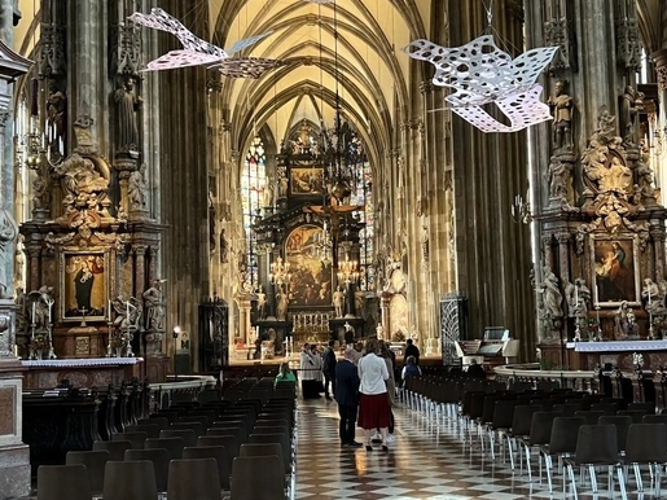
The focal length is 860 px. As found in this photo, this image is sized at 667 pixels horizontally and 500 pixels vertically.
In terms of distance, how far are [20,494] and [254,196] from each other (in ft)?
181

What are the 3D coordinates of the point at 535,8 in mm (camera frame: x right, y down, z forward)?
(4942, -5898, 21010)

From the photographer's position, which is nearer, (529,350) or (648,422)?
(648,422)

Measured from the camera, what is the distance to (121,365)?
16.1 metres

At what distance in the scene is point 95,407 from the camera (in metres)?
11.3

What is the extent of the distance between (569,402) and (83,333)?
447 inches

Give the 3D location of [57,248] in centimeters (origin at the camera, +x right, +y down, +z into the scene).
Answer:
(-577, -3, 1803)

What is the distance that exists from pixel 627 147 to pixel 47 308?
503 inches

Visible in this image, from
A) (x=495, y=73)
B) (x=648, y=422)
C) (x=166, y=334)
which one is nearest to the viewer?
(x=648, y=422)

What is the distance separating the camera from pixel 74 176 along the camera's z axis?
708 inches

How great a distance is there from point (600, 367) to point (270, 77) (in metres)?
44.5

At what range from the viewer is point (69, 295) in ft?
59.4

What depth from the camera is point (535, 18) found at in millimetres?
21003

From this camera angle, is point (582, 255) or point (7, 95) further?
point (582, 255)

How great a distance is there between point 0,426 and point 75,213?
9343mm

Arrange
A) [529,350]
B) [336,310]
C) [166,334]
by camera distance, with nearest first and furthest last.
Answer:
[166,334] → [529,350] → [336,310]

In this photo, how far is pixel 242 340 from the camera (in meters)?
51.4

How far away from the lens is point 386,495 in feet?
29.2

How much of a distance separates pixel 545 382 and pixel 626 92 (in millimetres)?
7335

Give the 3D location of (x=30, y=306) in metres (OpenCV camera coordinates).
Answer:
(-6.02, 1.12, 17.09)

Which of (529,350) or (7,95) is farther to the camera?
(529,350)

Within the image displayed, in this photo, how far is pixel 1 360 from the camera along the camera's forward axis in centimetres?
930

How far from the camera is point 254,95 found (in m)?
57.2
